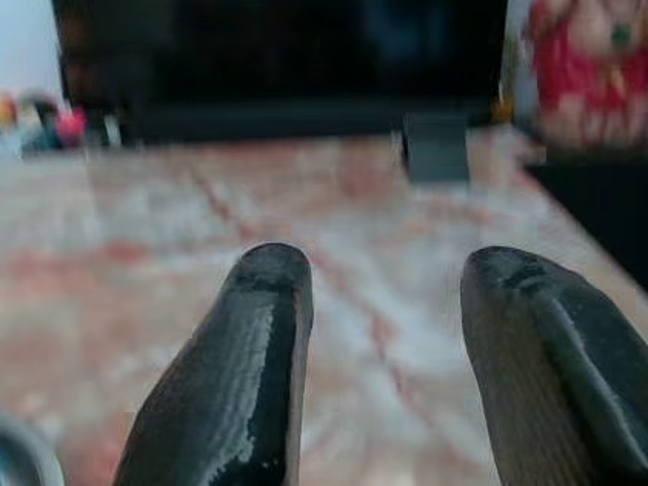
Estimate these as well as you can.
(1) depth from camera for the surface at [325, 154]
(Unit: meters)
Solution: 0.824 meters
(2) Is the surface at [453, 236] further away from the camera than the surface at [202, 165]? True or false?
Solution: False
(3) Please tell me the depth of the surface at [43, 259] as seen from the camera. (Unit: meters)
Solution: 0.538 meters
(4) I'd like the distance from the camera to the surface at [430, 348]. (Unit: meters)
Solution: 0.388 meters
